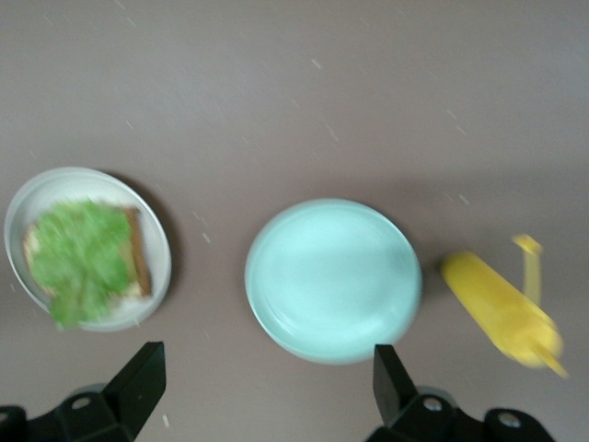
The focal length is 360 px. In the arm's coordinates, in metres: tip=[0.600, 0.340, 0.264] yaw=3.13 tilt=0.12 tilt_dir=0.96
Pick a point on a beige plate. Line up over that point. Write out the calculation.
Beige plate: pixel (55, 184)
Going straight down, the gripper lands at: (301, 226)
Offset right in the picture ≈ -0.287 m
Offset up in the picture ≈ 0.050 m
Picture right, in the arm's axes = (cos(yaw), sin(yaw)) = (cos(3.13), sin(3.13)) = (-1.000, 0.012)
Picture up, in the arm's axes = (-sin(yaw), cos(yaw)) = (-0.012, -1.000)
Move = offset right × picture right + offset up × picture up = -0.287 × (-1.000, 0.012) + 0.050 × (-0.012, -1.000) = (0.286, -0.053) m
Goal = tip + move = (0.600, 0.340) + (0.286, -0.053) = (0.886, 0.287) m
Distance to move = √(0.286² + (-0.053)²) = 0.291 m
Already lined up (within 0.02 m)? 0.291 ≥ 0.02, so no
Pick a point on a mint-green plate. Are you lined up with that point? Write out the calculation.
Mint-green plate: pixel (331, 275)
Going straight down, the gripper lands at: (301, 226)
Offset right in the picture ≈ 0.037 m
Offset up in the picture ≈ -0.063 m
Picture right, in the arm's axes = (cos(yaw), sin(yaw)) = (cos(3.13), sin(3.13)) = (-1.000, 0.012)
Picture up, in the arm's axes = (-sin(yaw), cos(yaw)) = (-0.012, -1.000)
Move = offset right × picture right + offset up × picture up = 0.037 × (-1.000, 0.012) + (-0.063) × (-0.012, -1.000) = (-0.036, 0.063) m
Goal = tip + move = (0.600, 0.340) + (-0.036, 0.063) = (0.564, 0.403) m
Distance to move = √((-0.036)² + 0.063²) = 0.073 m
Lined up (within 0.02 m)? 0.073 ≥ 0.02, so no
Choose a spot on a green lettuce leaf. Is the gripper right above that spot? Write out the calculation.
Green lettuce leaf: pixel (81, 258)
Going straight down, the gripper lands at: (301, 226)
Offset right in the picture ≈ -0.260 m
Offset up in the picture ≈ -0.037 m
Picture right, in the arm's axes = (cos(yaw), sin(yaw)) = (cos(3.13), sin(3.13)) = (-1.000, 0.012)
Picture up, in the arm's axes = (-sin(yaw), cos(yaw)) = (-0.012, -1.000)
Move = offset right × picture right + offset up × picture up = -0.260 × (-1.000, 0.012) + (-0.037) × (-0.012, -1.000) = (0.260, 0.034) m
Goal = tip + move = (0.600, 0.340) + (0.260, 0.034) = (0.860, 0.374) m
Distance to move = √(0.260² + 0.034²) = 0.262 m
Lined up (within 0.02 m)? 0.262 ≥ 0.02, so no
